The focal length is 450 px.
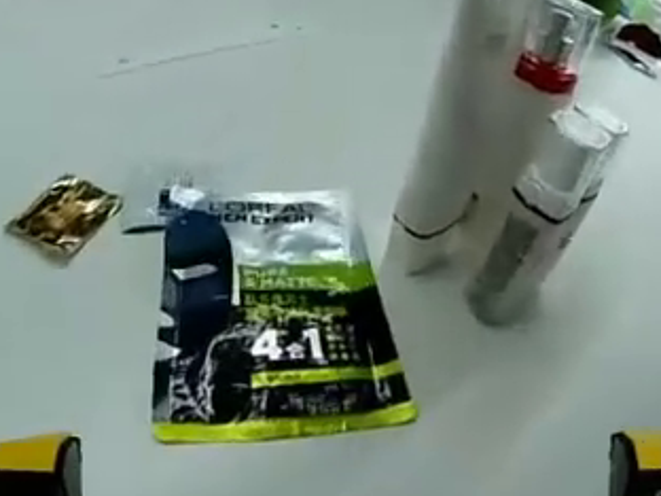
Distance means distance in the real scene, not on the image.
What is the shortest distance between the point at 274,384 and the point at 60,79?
0.395 m

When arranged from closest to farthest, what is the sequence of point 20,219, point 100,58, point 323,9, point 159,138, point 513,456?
point 513,456, point 20,219, point 159,138, point 100,58, point 323,9

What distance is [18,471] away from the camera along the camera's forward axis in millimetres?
73

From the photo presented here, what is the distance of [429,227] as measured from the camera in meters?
0.235

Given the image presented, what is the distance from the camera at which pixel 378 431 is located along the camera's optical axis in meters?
0.193

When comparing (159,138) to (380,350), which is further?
(159,138)

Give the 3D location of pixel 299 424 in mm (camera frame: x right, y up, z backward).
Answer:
(-14, -79, -189)

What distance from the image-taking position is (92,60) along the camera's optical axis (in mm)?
417

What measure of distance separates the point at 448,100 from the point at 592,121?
0.073 m

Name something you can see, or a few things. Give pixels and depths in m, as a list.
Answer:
- flat green-and-black sachet [276, 312]: 0.225 m

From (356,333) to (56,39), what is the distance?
1.789 feet

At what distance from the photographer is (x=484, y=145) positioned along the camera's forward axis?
216mm

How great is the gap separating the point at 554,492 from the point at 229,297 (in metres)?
0.192

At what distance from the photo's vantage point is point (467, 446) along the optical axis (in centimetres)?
19.1

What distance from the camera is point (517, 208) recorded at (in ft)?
0.636

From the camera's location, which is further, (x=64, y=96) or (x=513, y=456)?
(x=64, y=96)

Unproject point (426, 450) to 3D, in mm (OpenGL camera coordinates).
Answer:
(44, -93, -188)

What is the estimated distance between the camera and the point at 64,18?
0.521 m
